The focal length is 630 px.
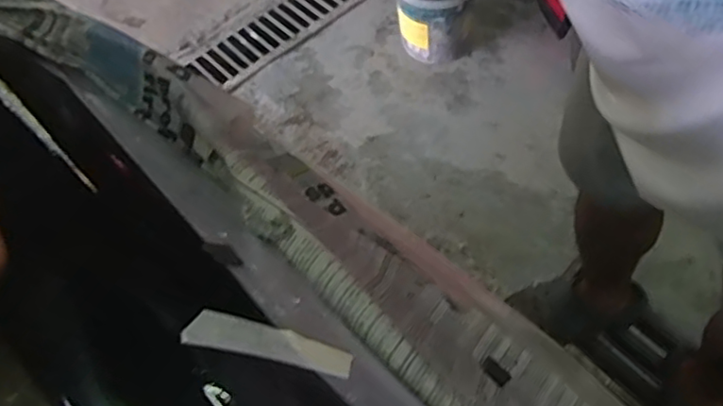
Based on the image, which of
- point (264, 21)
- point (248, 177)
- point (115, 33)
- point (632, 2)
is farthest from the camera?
point (264, 21)

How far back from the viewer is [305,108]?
2283mm

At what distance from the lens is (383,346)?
0.950 feet

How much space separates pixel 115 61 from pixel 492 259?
1.643m

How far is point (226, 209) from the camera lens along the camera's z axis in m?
0.327

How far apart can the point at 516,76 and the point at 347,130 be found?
616mm

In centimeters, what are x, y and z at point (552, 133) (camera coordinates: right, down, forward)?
(62.9, -22.8, 203.2)

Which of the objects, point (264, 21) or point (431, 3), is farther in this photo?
point (264, 21)

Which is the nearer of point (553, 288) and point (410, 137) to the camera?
point (553, 288)

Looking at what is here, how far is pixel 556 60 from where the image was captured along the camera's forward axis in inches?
84.00

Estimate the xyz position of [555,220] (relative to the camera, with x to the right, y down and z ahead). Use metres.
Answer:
(0.609, 0.054, 1.928)

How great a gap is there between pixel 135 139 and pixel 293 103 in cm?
197.6

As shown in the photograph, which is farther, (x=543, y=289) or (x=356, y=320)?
(x=543, y=289)

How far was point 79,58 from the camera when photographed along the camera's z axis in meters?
0.394

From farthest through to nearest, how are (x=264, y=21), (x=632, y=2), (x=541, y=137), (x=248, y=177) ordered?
1. (x=264, y=21)
2. (x=541, y=137)
3. (x=248, y=177)
4. (x=632, y=2)

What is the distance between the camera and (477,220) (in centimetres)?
197.7

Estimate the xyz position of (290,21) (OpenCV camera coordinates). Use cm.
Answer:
(-27.5, -71.5, 254.2)

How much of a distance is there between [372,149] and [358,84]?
0.285 meters

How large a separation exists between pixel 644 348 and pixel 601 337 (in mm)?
75

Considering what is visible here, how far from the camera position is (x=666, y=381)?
992 millimetres

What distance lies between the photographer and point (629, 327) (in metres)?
1.073

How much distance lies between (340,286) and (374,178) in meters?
1.811

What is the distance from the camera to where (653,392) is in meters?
0.992
